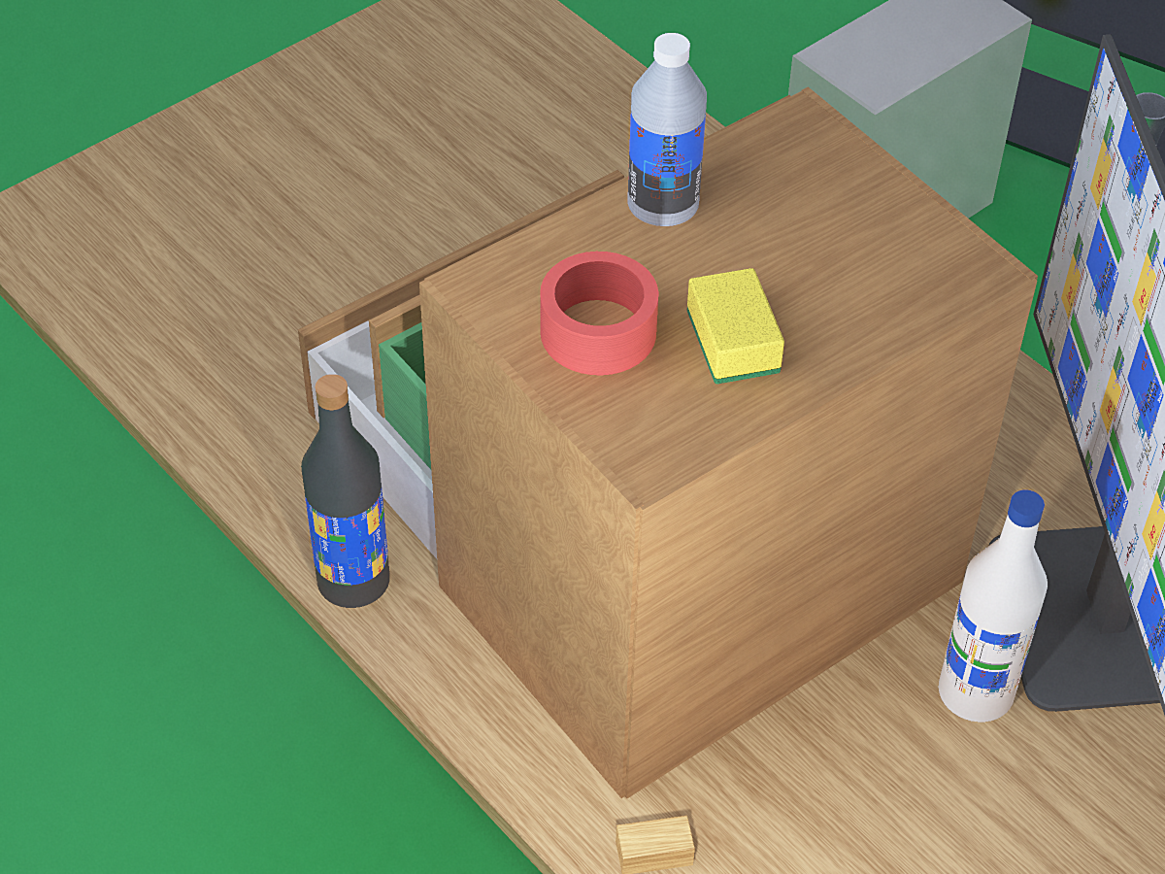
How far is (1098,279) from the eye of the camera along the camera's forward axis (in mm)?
2085

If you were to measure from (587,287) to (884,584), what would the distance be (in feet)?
1.566

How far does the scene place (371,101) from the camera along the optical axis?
8.924 feet

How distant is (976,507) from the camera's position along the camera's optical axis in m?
2.140

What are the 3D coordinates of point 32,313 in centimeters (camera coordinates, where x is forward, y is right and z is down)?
(247.5, -63.3, -14.3)

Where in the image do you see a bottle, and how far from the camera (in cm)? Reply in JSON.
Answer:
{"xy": [345, 504], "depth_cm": 208.2}

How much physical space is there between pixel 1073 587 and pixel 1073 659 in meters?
0.092

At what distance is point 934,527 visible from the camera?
210.9 cm

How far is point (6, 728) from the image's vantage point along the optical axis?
10.089 ft

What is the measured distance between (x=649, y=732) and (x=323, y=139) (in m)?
1.005

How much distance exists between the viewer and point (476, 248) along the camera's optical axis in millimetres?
2348

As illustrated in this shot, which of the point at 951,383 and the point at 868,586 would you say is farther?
the point at 868,586

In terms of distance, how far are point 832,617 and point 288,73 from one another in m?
1.108

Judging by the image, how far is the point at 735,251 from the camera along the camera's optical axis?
1.920m

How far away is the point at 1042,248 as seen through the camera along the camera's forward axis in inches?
146.97

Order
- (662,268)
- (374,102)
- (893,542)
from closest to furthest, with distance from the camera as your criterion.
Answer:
(662,268) → (893,542) → (374,102)

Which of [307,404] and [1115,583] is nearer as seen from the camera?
[1115,583]

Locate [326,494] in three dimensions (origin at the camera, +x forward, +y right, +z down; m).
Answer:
(2.072, -0.247, 0.056)
